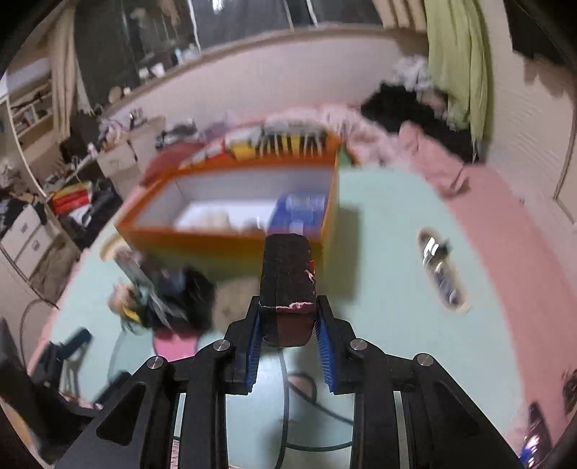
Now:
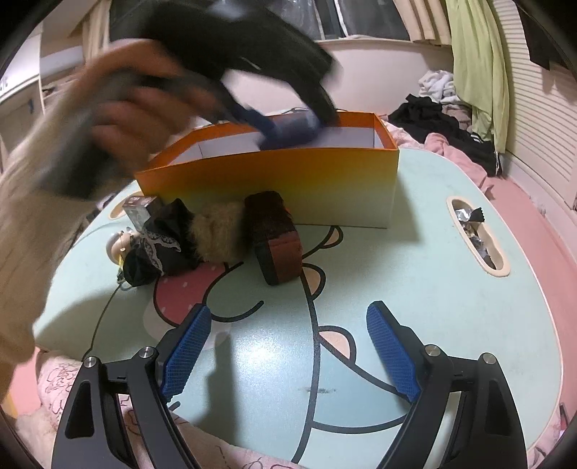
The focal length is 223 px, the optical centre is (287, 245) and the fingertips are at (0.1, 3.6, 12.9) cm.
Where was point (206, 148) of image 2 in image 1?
[185, 189]
